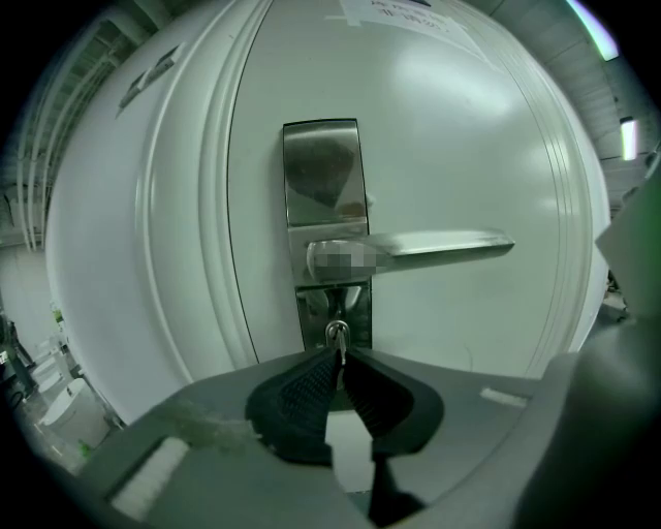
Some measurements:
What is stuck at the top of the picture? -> It is a pale sheet of paper with writing on it.
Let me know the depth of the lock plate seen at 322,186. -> 114 mm
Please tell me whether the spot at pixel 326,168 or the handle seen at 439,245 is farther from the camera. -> the handle seen at 439,245
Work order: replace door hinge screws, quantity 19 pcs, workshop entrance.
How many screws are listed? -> 19 pcs
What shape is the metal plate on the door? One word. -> Rectangular
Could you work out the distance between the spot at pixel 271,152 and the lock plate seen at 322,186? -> 59 mm
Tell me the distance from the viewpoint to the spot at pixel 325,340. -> 131 mm
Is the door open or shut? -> The door is shut.
